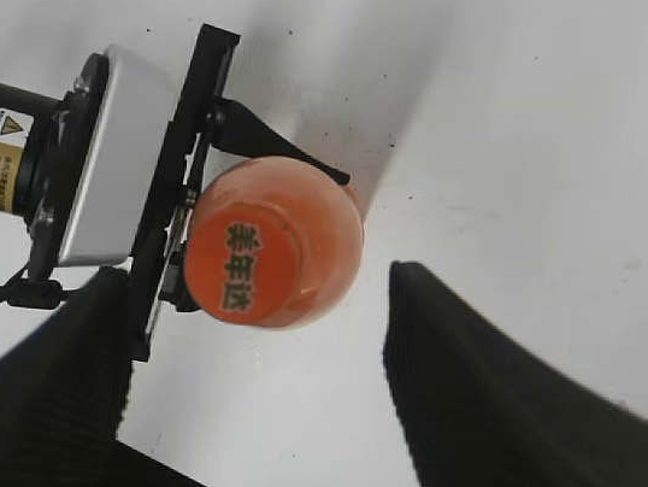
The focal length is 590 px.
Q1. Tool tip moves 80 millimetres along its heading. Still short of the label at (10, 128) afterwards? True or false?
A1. true

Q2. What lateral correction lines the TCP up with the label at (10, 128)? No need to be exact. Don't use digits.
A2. left by ninety-nine millimetres

